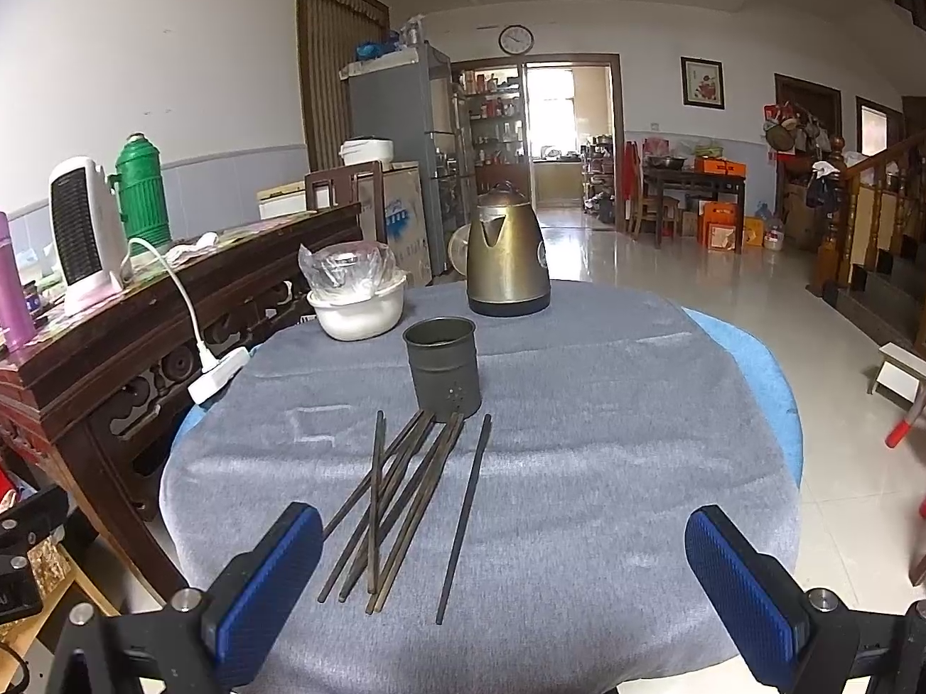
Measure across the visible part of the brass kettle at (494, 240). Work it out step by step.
Actual size ~ 23.2 cm
Edges: (479, 195), (519, 315)
Size in the image = sqrt((519 - 479)**2 + (315 - 195)**2) = 126 px
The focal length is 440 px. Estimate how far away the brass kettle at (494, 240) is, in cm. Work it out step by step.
Distance = focal length * actual size / size in the image = 440 * 23.2 / 126 = 81.0 cm
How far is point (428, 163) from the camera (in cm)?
284.7
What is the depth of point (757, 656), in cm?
6.8
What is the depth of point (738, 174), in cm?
326.7
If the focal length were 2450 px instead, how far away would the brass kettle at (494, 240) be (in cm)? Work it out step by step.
Distance = focal length * actual size / size in the image = 2450 * 23.2 / 126 = 451.1 cm
